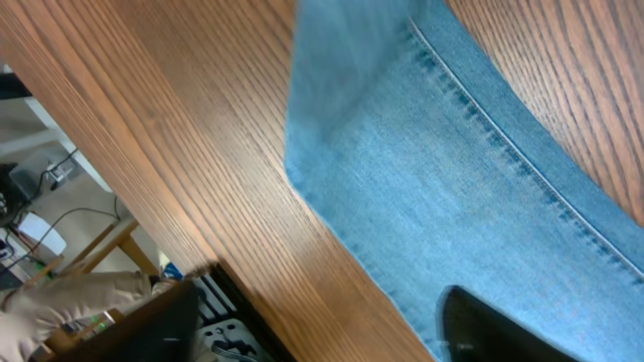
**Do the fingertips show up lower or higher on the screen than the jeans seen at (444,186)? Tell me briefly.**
In the photo, the fingertips appear lower than the jeans seen at (444,186).

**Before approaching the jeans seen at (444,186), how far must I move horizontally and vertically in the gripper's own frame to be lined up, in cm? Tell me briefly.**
Go 9.4 centimetres right and 4.2 centimetres down.

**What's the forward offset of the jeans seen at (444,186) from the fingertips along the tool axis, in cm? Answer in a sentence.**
In the gripper's forward direction, the gap from the tips to the jeans seen at (444,186) measures 15.4 centimetres.

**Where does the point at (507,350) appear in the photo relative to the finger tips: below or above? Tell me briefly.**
The point at (507,350) appears below the finger tips in the photo.

